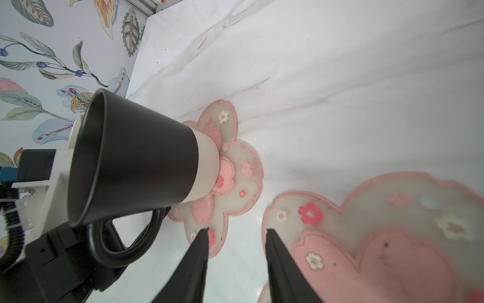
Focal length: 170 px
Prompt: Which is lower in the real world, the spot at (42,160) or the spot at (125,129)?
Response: The spot at (125,129).

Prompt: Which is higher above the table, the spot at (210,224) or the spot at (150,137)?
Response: The spot at (150,137).

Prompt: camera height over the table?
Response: 0.124 metres.

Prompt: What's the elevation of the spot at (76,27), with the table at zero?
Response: 0.104 metres.

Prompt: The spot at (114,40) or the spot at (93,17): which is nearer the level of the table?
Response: The spot at (114,40).

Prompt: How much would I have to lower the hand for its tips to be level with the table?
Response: 0.042 metres.

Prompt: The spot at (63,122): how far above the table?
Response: 0.086 metres.

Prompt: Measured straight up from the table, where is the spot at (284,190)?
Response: 0.000 metres.

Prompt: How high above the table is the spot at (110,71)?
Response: 0.029 metres.

